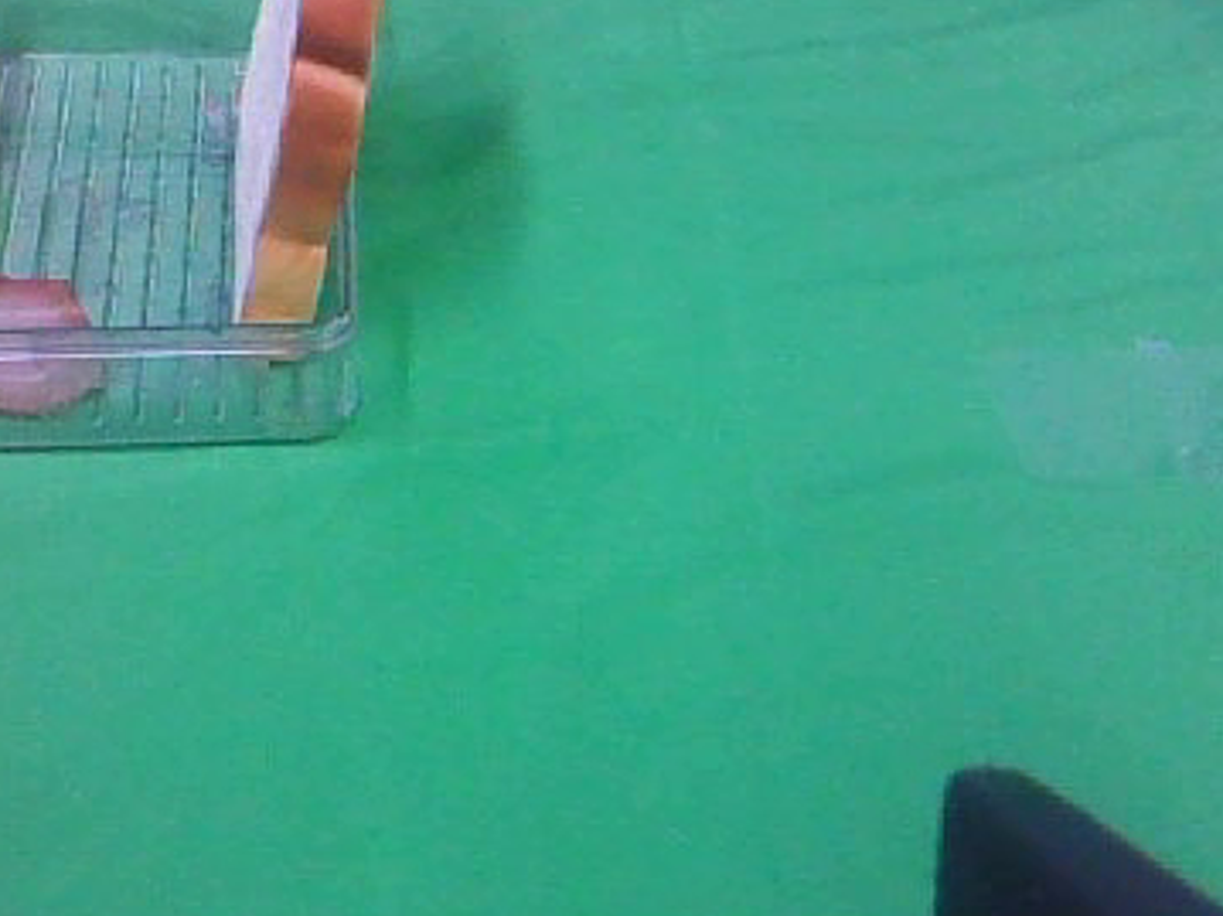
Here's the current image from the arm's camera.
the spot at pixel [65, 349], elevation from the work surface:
3.2 cm.
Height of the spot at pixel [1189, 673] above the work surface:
0.0 cm.
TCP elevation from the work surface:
24.3 cm.
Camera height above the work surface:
35.6 cm.
